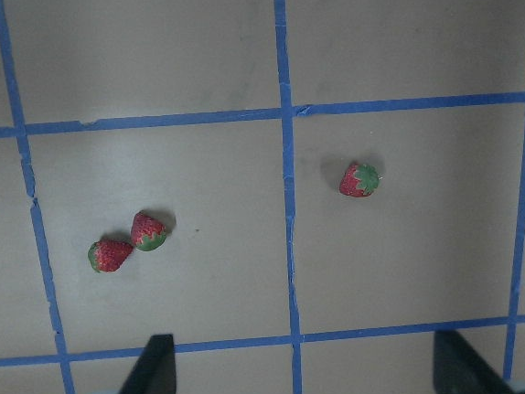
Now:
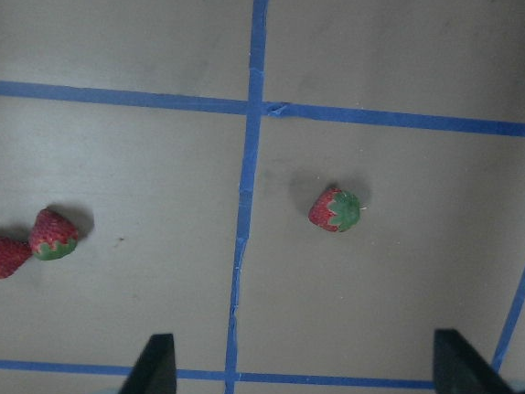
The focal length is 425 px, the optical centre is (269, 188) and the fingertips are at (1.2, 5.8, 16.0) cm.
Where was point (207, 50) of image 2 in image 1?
[247, 75]
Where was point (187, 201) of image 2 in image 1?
[245, 192]
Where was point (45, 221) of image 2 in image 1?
[142, 220]
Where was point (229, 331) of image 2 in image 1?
[290, 298]
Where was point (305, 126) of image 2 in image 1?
[326, 120]
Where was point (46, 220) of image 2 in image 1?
[142, 219]
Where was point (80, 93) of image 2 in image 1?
[158, 120]
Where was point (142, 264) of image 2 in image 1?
[215, 249]
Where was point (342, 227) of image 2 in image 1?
[367, 190]
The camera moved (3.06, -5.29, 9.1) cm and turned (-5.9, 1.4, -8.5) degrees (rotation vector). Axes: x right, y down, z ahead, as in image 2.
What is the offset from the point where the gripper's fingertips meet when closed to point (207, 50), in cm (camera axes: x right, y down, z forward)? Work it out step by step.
In image 1: (247, 75)
Lens distortion: small
With the camera's turn undone = (247, 75) rotated by (5.9, -1.4, 8.5) degrees = (257, 24)
Shift in x = 257 − 207 = 50 px
Pixels from centre = 257 − 269 = -12 px
Depth = (focal length × move right − pixels from centre × move ahead) ÷ shift = (425 × 3.06 − (-12) × 9.1) ÷ 50 = (1300.5 − (-109.2)) ÷ 50 = 1409.7 ÷ 50 = 28.2 cm
Right of the camera = (x − centre x) × depth ÷ focal length = (207 − 269) × 28.2 ÷ 425 = -4.1 cm
Down from the camera = (y − centre y) × depth ÷ focal length = (50 − 188) × 28.2 ÷ 425 = -9.2 cm
Offset = (right, down, depth) − fingertips = (-4.1, -9.2, 28.2) − (1.2, 5.8, 16.0) = (-5.3, -15.0, 12.2) cm
If I closed now, would that point be between the fingertips? no
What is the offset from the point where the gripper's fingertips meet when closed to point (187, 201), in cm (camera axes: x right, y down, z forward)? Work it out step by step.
In image 1: (245, 192)
Lens distortion: small
With the camera's turn undone = (245, 192) rotated by (5.9, -1.4, 8.5) degrees = (237, 144)
Shift in y = 144 − 201 = -57 px
Pixels from centre = 144 − 188 = -44 px
Depth = (focal length × move down − pixels from centre × move ahead) ÷ shift = (425 × (-5.29) − (-44) × 9.1) ÷ (-57) = (-2248.25 − (-400.4)) ÷ (-57) = -1847.85 ÷ (-57) = 32.4 cm
Right of the camera = (x − centre x) × depth ÷ focal length = (187 − 269) × 32.4 ÷ 425 = -6.3 cm
Down from the camera = (y − centre y) × depth ÷ focal length = (201 − 188) × 32.4 ÷ 425 = 1.0 cm
Offset = (right, down, depth) − fingertips = (-6.3, 1.0, 32.4) − (1.2, 5.8, 16.0) = (-7.5, -4.8, 16.4) cm
If I closed now, would that point be between the fingertips? no
